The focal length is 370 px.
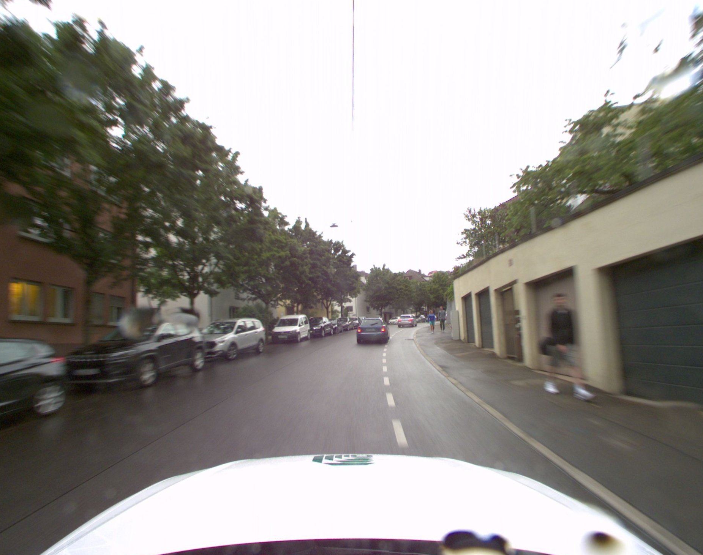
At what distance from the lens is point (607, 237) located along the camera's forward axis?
6.59 meters

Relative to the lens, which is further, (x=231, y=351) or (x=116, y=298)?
(x=116, y=298)

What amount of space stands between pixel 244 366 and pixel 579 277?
941 centimetres

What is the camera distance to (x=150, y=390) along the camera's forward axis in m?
8.51

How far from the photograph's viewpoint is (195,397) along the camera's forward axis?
6.87 metres

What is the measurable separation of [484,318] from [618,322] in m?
8.47

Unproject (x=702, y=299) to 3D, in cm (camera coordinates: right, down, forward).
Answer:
(458, 31, 501)

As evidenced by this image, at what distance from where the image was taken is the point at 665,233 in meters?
5.36

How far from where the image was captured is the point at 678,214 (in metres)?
5.16

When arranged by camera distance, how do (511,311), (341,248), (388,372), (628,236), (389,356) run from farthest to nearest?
(341,248)
(389,356)
(511,311)
(388,372)
(628,236)

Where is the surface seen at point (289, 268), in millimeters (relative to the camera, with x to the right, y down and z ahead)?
(-4692, -574, 27505)

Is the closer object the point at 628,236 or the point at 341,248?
the point at 628,236

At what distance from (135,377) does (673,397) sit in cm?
1023

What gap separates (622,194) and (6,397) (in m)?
10.1

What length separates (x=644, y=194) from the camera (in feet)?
18.8

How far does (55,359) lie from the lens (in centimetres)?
630

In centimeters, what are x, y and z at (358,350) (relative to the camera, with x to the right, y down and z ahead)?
(25, 315, 1561)

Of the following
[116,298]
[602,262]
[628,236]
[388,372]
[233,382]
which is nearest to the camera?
[628,236]

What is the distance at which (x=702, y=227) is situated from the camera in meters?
4.80

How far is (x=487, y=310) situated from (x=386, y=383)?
308 inches

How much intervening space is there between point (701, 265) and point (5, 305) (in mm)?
17189

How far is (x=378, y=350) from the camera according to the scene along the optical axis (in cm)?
1574

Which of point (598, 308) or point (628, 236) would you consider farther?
point (598, 308)
